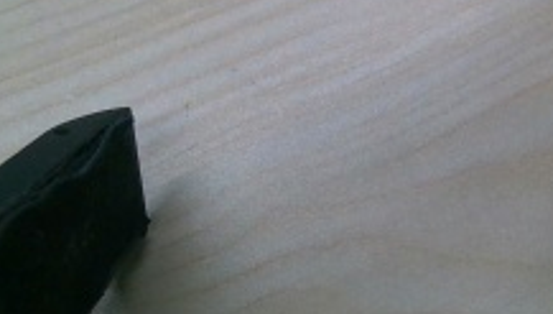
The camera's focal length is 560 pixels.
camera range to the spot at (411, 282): 97mm.
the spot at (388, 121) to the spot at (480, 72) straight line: 22mm.
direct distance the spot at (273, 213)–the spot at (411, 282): 28mm.
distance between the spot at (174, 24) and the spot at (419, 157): 60mm.
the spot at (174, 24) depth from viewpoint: 122mm.
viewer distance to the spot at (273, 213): 105mm.
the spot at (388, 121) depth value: 108mm.
